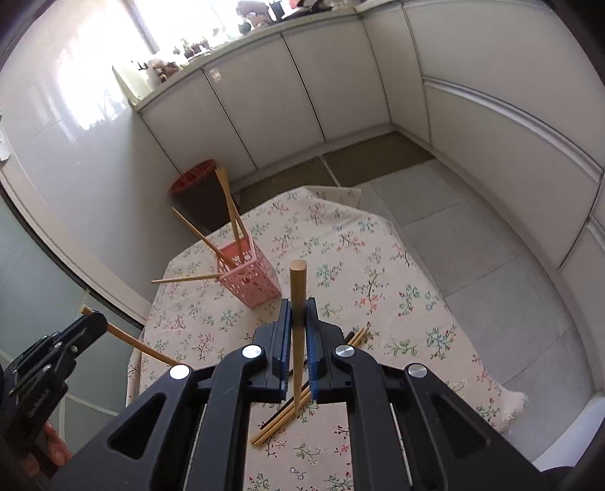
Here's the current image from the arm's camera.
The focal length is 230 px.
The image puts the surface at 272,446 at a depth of 23.9 centimetres.
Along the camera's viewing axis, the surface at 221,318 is 42.7 centimetres out.
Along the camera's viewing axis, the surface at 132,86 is 76.1 centimetres out.
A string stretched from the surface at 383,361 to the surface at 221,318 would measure 30.7 centimetres.
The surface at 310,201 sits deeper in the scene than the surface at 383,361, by 25.9 centimetres.
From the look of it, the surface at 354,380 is 6.4 centimetres from the camera.
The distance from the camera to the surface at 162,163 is 100.4 centimetres.
